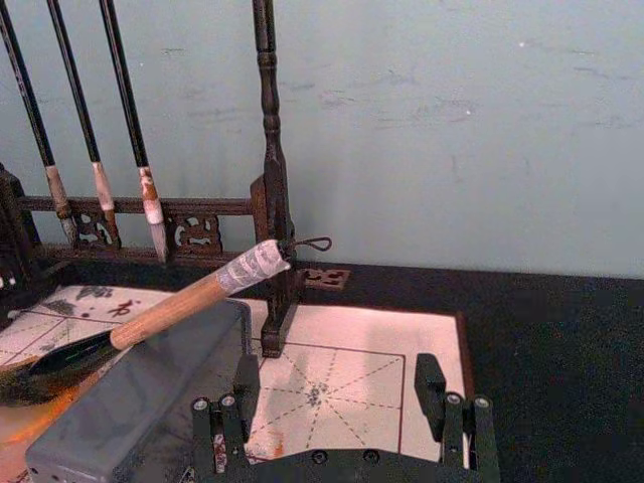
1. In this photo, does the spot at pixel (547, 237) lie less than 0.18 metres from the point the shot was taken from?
no
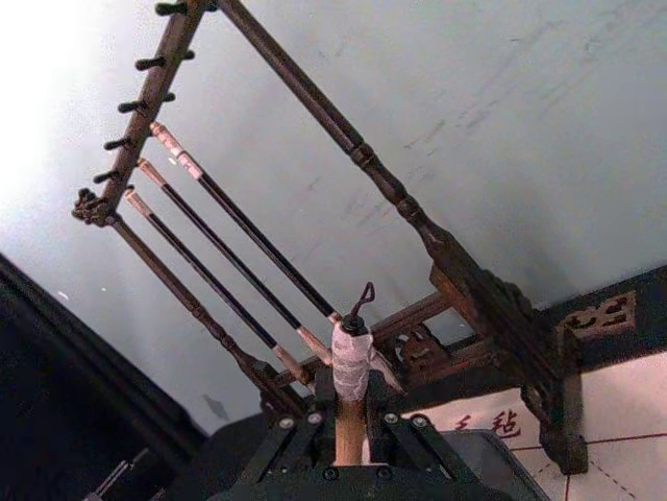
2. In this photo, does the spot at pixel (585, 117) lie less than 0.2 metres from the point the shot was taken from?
no
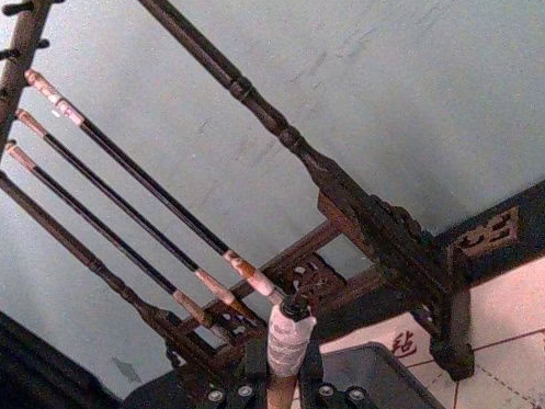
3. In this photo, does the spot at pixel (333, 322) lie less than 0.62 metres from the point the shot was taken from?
yes
